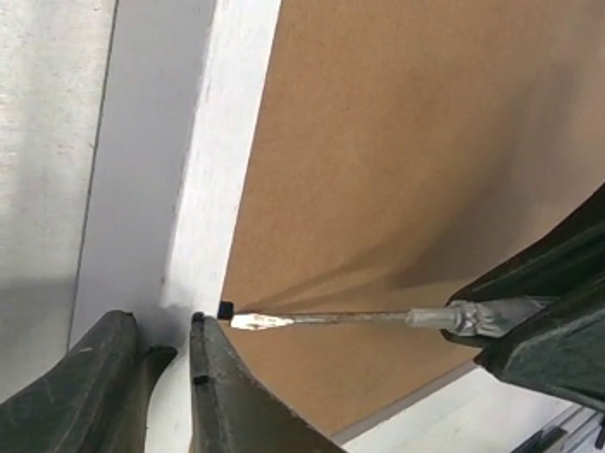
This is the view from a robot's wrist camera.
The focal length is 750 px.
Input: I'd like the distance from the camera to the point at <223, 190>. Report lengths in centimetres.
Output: Approximately 14.8 cm.
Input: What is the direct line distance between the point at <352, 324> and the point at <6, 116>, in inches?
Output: Approximately 5.9 in.
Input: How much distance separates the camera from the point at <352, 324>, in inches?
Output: Approximately 9.9 in.
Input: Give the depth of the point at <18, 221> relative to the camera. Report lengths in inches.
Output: Approximately 5.4 in.
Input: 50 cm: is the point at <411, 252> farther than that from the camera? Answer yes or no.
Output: No.
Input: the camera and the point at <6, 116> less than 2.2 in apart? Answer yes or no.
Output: No.
